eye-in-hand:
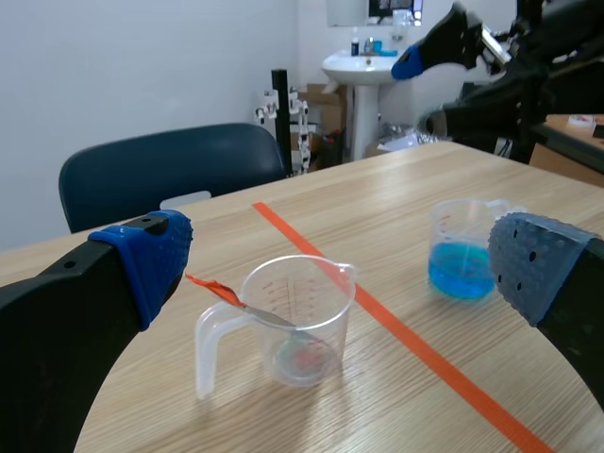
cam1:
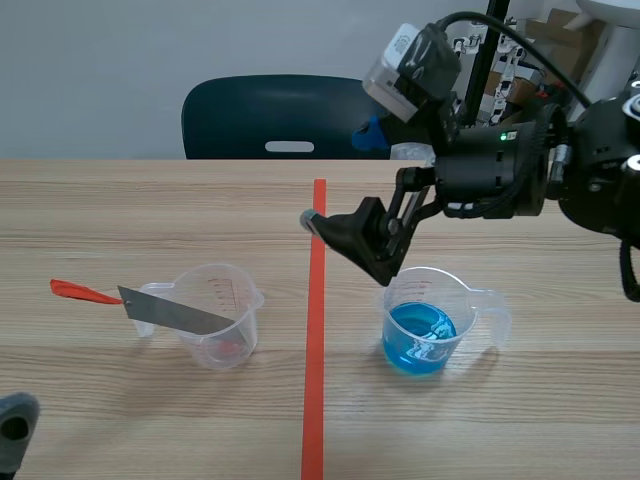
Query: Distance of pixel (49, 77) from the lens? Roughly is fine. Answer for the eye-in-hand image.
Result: 1001 mm
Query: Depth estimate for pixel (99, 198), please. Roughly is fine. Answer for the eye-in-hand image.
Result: 674 mm
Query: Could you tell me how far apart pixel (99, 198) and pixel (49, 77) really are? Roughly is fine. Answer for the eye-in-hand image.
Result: 583 mm
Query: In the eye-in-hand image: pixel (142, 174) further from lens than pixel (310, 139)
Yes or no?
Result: No
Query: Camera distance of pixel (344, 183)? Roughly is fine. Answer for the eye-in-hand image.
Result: 697 mm
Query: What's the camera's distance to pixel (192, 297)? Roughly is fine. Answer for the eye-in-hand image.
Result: 426 mm
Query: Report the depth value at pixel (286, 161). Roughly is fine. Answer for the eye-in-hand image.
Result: 2184 mm
